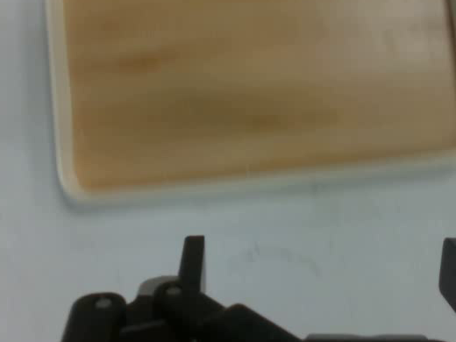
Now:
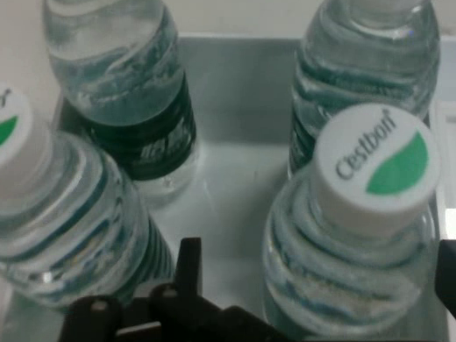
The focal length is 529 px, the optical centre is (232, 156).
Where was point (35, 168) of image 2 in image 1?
out of view
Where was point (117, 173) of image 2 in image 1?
out of view
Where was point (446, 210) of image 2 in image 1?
out of view
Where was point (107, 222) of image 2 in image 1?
out of view
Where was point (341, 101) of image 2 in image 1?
out of view
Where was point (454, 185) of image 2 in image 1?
out of view
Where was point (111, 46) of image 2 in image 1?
out of view
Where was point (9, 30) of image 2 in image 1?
out of view
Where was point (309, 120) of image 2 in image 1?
out of view
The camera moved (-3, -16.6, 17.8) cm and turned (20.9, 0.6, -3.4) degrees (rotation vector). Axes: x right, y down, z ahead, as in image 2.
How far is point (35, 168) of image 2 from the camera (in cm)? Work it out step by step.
Match in image 1: out of view, so can't triangulate
Estimated depth ~ 15.4 cm
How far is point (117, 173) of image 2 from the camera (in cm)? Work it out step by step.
Match in image 1: out of view, so can't triangulate
Estimated depth ~ 19.7 cm
